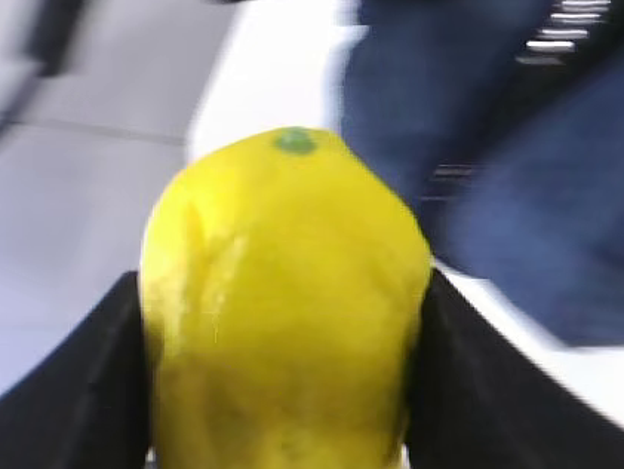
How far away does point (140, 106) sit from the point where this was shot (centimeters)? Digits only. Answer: 94.6
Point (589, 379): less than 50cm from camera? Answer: yes
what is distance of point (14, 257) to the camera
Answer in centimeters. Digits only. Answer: 94.4
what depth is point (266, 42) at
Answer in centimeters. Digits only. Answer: 59.2
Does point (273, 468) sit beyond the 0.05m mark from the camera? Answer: yes
